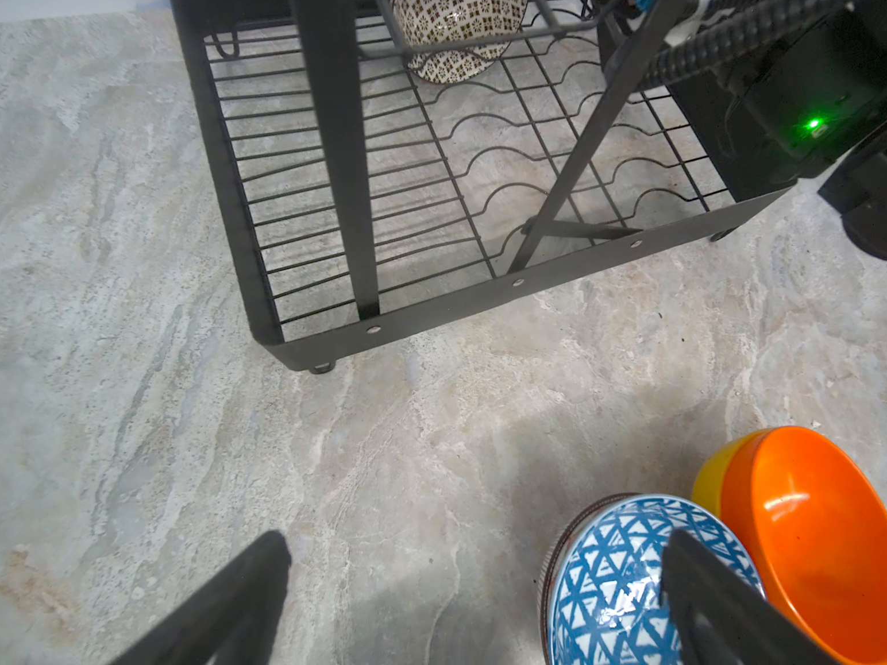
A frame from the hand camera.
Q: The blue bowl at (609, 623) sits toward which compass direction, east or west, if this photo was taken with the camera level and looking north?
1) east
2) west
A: 1
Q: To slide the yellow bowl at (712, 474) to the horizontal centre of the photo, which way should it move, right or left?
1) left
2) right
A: 1
